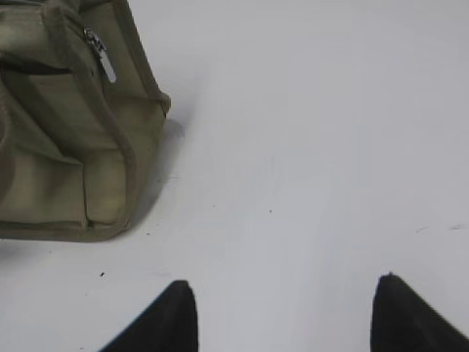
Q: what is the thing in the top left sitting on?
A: it's sitting on a white surface with a few small dark marks.
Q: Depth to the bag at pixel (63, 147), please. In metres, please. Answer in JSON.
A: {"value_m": 0.379}
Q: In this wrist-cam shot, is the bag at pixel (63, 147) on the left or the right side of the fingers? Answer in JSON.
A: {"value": "left"}
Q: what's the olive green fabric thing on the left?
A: it looks like a bag.
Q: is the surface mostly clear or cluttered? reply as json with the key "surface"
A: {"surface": "mostly clear"}
